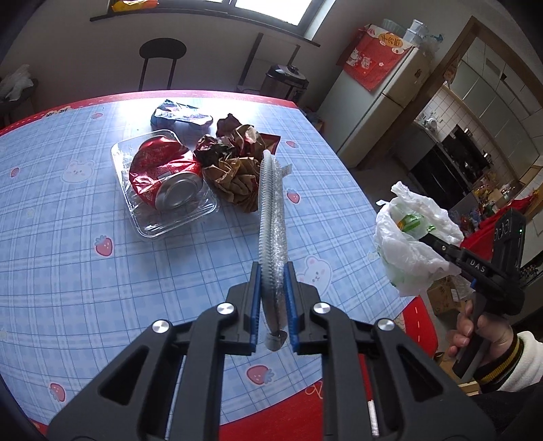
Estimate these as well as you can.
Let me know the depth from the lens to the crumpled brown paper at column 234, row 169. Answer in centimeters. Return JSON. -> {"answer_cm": 25.3}
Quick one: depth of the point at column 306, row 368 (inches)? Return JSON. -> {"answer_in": 8.0}
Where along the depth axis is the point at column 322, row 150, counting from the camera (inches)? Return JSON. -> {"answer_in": 19.2}
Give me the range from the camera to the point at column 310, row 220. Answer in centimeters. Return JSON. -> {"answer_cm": 33.9}
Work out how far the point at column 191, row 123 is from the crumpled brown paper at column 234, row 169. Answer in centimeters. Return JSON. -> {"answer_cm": 16.7}
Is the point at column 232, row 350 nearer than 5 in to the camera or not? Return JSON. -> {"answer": true}
